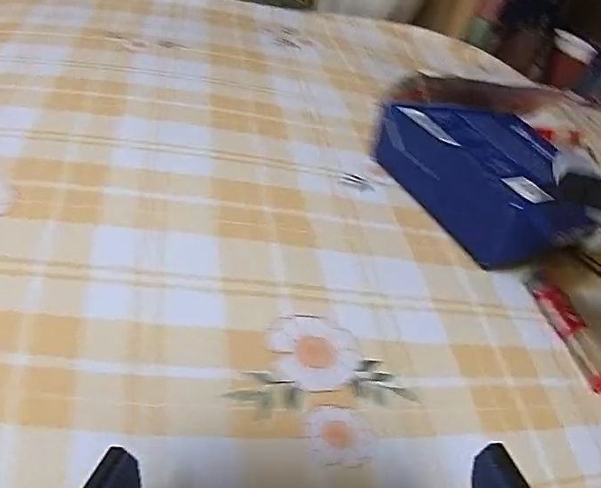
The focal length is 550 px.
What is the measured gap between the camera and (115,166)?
27.2 cm

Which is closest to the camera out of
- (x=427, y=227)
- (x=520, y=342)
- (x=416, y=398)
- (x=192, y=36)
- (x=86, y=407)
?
(x=86, y=407)

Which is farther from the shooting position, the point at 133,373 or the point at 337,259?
the point at 337,259

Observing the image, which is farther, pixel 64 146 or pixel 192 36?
pixel 192 36

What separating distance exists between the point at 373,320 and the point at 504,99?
0.802 ft

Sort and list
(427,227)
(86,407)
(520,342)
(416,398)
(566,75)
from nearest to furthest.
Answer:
(86,407), (416,398), (520,342), (427,227), (566,75)

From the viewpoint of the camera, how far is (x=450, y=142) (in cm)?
31.8

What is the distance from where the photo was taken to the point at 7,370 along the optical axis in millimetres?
167

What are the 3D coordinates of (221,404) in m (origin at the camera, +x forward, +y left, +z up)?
(0.186, 0.028, -0.056)

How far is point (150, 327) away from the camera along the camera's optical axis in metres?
0.202

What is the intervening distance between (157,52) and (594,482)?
0.406 m

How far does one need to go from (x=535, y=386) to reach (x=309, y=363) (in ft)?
0.382

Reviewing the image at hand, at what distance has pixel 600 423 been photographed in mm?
237

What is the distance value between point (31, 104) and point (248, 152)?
13.9cm

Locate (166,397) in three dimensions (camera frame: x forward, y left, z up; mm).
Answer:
(181, 47, -53)

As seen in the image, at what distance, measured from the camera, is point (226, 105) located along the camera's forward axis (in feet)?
1.175

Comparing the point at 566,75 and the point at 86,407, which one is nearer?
the point at 86,407

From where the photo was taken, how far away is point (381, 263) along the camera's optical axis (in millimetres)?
277

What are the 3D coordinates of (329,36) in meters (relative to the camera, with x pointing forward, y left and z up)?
(0.551, -0.030, 0.221)

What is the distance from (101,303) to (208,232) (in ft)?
0.224

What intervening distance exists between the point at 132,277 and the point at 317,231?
0.334 feet

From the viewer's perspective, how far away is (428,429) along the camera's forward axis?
0.672ft

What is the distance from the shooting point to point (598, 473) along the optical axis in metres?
0.210
